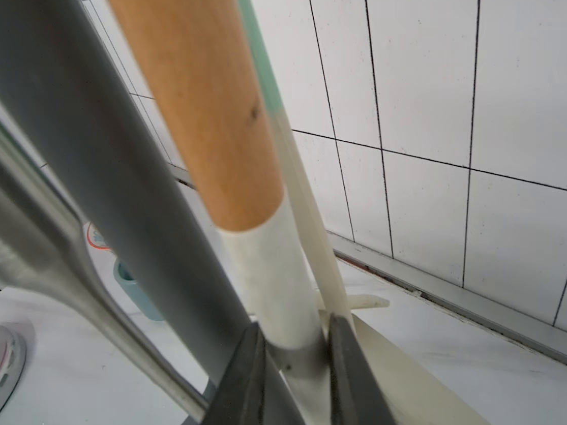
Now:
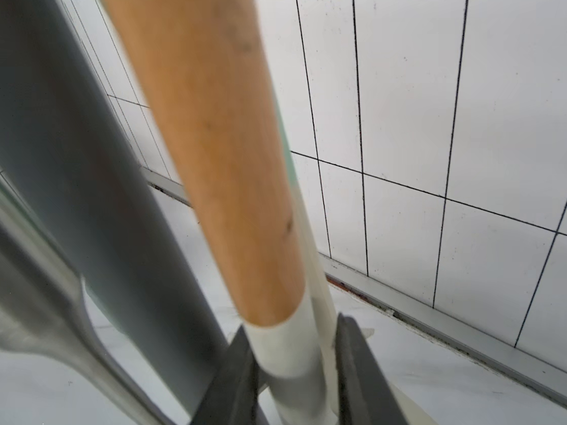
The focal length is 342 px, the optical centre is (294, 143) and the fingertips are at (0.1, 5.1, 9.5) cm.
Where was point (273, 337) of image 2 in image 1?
[249, 245]
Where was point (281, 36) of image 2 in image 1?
[292, 13]
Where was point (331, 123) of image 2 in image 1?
[347, 100]
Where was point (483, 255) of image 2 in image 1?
[513, 228]
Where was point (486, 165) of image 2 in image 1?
[512, 129]
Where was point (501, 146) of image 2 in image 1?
[527, 105]
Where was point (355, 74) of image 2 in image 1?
[368, 44]
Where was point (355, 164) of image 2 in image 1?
[374, 140]
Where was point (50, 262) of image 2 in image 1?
[45, 197]
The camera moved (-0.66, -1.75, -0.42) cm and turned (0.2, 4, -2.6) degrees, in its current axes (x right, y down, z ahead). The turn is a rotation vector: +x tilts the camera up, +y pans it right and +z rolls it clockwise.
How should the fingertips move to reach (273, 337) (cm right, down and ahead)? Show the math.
Same point in image 1: (249, 245)
Lens distortion: small
Without the rotation = (249, 245) rotated by (-0.2, -4, 2.6) degrees = (220, 245)
Parallax in y = 245 - 337 = -92 px
Pixels from centre = 245 - 143 = 102 px
Depth = (focal length × move down - pixels from centre × move ahead) / parallax = (342 × (-1.75) - 102 × (-0.42)) / (-92) = (-598.5 - (-42.84)) / (-92) = -555.66 / (-92) = 6.0 cm
Right of the camera ≈ -0.4 cm
Down from the camera ≈ 3.2 cm
From the fingertips = (right, down, depth) - fingertips = (-0.4, 3.2, 6.0) - (0.1, 5.1, 9.5) = (-0.5, -1.9, -3.5) cm
Between the fingers? no
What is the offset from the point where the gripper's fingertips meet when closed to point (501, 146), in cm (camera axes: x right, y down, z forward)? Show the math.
Same point in image 1: (527, 105)
Lens distortion: small, but non-square pixels can throw off triangulation
Estimated depth ≈ 23.9 cm
Right of the camera = (x - centre x) × depth / focal length = (501 - 294) × 23.9 / 342 = 14.5 cm
Down from the camera = (y - centre y) × depth / focal length = (146 - 143) × 23.9 / 342 = 0.2 cm
From the fingertips = (right, down, depth) - fingertips = (14.5, 0.2, 23.9) - (0.1, 5.1, 9.5) = (14.4, -4.9, 14.4) cm
Between the fingers? no
